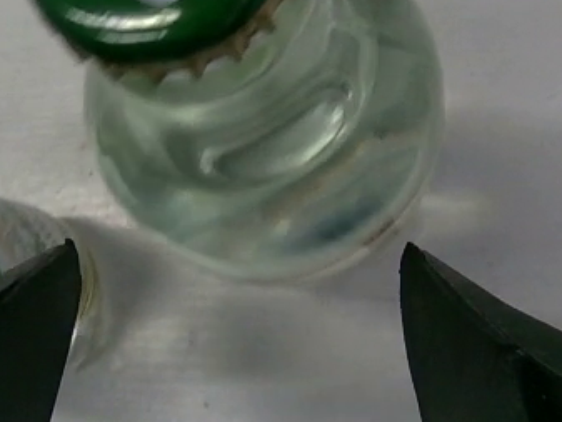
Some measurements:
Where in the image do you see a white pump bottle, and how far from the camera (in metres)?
White pump bottle not visible.

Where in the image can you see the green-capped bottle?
(264, 130)

